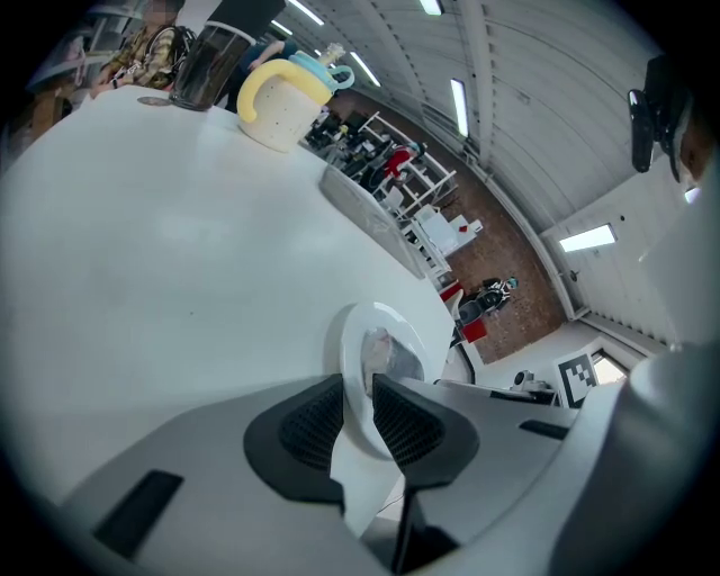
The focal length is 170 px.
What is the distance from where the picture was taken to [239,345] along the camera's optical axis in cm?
8.4

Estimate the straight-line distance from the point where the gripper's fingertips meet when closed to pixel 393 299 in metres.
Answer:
0.164

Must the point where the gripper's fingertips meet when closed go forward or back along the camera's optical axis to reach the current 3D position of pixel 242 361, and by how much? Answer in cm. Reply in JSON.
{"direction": "back", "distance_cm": 2.9}

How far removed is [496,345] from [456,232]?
8.598ft

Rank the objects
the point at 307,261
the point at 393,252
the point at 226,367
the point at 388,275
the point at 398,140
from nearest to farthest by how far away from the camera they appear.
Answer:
the point at 226,367 < the point at 307,261 < the point at 388,275 < the point at 393,252 < the point at 398,140

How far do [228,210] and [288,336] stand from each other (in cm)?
12.2

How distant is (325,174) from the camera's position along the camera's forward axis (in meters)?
0.348

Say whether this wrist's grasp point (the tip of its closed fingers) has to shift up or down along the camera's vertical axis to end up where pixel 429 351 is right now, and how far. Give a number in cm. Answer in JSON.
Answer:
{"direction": "down", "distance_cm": 4.7}

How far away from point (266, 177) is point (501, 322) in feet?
14.233

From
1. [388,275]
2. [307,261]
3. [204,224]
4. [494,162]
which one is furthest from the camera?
[494,162]

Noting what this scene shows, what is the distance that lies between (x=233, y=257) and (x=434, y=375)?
284 millimetres

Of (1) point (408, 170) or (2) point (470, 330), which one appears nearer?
(2) point (470, 330)

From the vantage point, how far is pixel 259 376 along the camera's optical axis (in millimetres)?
84

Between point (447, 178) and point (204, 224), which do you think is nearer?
point (204, 224)

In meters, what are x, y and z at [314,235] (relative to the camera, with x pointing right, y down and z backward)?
(-0.052, -0.068, -0.197)

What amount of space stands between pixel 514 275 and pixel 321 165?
13.565 feet

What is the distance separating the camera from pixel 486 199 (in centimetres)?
290.6

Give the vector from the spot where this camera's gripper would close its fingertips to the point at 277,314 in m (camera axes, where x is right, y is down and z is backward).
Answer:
(-0.065, -0.037, -0.004)

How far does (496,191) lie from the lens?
2.585 metres

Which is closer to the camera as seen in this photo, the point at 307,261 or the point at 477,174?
the point at 307,261

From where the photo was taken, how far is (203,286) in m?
0.083

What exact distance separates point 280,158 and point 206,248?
0.260m

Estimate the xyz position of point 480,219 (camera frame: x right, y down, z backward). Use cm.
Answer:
(264.5, -154.4, -304.0)

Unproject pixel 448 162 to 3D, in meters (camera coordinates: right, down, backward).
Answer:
(2.116, -3.023, -3.147)

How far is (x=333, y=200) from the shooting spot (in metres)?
0.296

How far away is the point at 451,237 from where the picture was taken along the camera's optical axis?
5.188 ft

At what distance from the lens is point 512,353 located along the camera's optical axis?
2.856 meters
